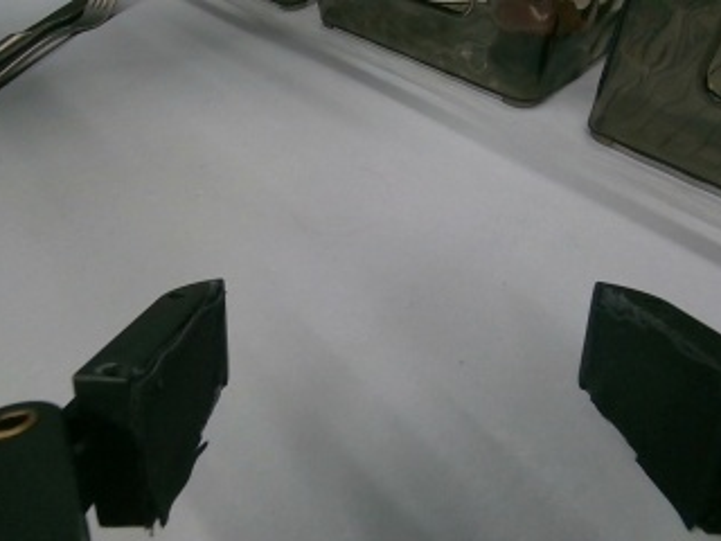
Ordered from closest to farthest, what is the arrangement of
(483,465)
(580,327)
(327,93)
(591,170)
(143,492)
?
(143,492)
(483,465)
(580,327)
(591,170)
(327,93)

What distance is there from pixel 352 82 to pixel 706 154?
6.09 inches

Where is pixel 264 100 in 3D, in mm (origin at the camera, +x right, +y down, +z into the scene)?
(-48, -85, 244)

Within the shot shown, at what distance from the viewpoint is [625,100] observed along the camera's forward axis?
0.589ft

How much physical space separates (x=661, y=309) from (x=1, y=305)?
202mm

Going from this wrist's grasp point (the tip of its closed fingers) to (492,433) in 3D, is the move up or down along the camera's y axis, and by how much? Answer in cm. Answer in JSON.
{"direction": "down", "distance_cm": 3.6}

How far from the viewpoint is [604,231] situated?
168mm

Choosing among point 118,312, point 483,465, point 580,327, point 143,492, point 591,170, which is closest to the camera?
point 143,492

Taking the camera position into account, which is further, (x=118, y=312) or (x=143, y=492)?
(x=118, y=312)

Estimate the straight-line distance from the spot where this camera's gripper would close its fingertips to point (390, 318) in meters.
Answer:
0.042

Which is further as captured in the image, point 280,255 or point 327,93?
point 327,93

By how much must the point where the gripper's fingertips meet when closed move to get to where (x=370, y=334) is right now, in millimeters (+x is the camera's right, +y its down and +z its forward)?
(-5, 13, 38)

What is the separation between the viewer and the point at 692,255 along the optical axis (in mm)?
158

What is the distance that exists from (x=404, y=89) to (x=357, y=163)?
2.27 inches

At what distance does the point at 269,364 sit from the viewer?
14.8 centimetres

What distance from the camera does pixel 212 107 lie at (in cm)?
24.5

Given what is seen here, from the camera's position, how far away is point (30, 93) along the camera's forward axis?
10.83 inches

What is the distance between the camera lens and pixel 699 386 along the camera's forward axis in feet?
0.214

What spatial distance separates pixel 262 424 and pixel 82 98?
8.97 inches

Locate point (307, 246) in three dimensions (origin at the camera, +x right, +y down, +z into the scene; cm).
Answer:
(-1.9, -0.9, 17.7)

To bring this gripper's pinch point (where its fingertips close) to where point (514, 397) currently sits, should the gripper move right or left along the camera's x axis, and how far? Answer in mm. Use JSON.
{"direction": "right", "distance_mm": 34}

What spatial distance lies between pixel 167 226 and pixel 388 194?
0.087 m

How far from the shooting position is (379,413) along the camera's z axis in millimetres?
134

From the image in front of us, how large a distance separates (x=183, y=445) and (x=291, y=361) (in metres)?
0.072

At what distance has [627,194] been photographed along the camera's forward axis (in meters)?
0.178

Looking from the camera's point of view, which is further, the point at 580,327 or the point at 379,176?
the point at 379,176

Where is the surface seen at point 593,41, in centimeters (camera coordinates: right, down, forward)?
(10.4, -10.3, 21.9)
